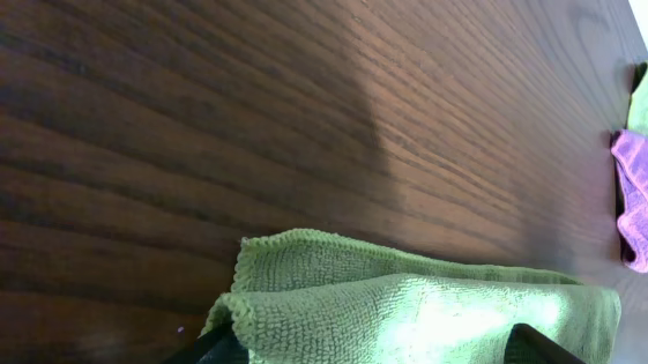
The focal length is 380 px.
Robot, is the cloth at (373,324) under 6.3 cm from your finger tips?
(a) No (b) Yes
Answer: b
